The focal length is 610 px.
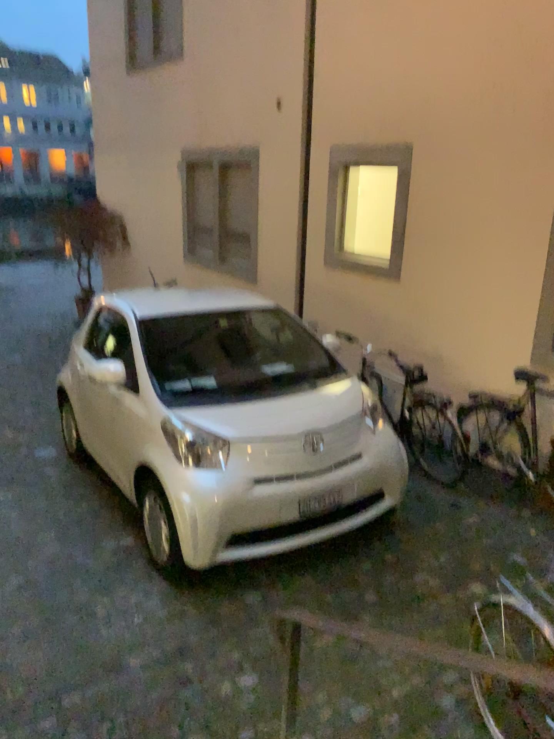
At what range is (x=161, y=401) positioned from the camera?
145 inches

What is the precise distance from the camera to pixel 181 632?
307cm

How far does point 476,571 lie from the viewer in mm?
3682

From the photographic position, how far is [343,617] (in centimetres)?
318

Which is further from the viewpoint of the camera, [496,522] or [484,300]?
[484,300]

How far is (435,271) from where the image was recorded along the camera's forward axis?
4.98m

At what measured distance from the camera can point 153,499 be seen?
3592mm

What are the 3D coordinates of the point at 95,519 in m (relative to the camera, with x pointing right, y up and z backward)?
(-1.23, -1.08, -4.18)

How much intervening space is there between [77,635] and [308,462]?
1.49 meters

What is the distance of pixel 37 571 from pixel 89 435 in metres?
1.09

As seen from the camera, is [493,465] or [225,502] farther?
[493,465]

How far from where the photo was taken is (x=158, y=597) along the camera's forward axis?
3371 millimetres

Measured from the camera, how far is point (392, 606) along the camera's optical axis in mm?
3295

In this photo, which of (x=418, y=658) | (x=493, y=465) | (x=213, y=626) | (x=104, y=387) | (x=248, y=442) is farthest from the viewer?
(x=493, y=465)

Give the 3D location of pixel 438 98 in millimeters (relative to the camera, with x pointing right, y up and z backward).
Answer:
(1271, 2054, -4773)

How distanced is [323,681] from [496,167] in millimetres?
3617

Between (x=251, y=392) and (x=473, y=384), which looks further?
(x=473, y=384)

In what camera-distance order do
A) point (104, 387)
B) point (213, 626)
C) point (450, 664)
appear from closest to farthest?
1. point (450, 664)
2. point (213, 626)
3. point (104, 387)

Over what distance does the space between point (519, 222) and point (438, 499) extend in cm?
208

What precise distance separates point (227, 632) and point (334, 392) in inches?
62.1

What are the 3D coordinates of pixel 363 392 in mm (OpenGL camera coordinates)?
(601, -214, -4188)

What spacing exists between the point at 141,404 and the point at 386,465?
1607 millimetres

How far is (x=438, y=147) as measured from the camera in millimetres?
4898
